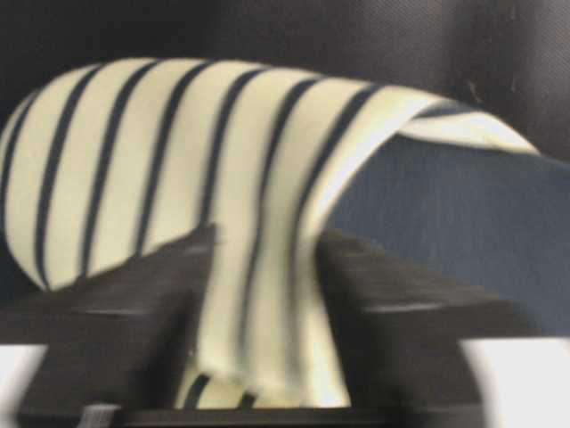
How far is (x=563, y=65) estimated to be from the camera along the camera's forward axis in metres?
0.212

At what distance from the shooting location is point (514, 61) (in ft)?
0.706

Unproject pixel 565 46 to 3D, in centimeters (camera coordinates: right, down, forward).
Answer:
(10.9, -6.1, 21.1)

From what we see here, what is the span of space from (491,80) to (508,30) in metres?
0.019

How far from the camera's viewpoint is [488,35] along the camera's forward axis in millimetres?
215

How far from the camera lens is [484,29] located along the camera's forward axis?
21.4 centimetres

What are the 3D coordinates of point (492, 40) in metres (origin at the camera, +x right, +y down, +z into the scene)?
(0.083, -0.064, 0.215)

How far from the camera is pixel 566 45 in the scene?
0.691 feet

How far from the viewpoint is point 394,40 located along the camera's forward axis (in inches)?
8.55

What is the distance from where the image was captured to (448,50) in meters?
0.217

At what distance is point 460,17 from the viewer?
0.214 meters

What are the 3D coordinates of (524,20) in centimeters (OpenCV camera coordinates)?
(9.4, -7.1, 21.2)

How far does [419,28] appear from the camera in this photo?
21.5cm
